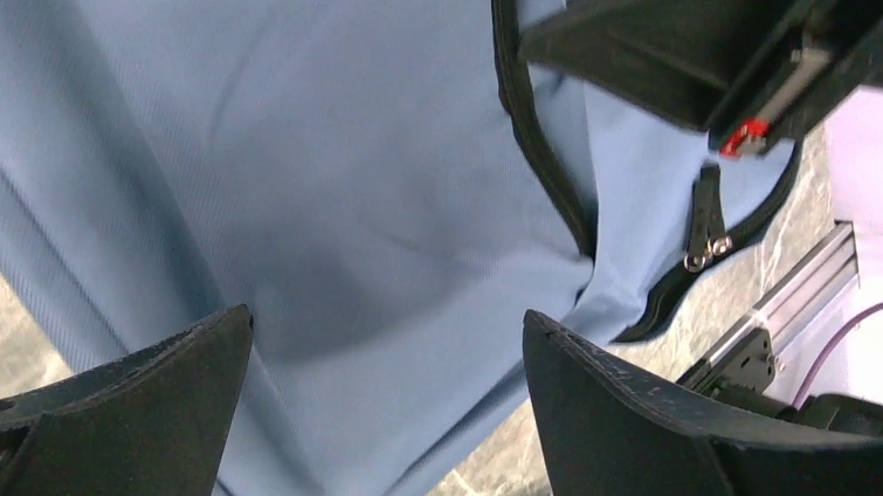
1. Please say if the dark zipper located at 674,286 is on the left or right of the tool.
right
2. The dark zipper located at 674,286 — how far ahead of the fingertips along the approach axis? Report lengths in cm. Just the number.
9.8
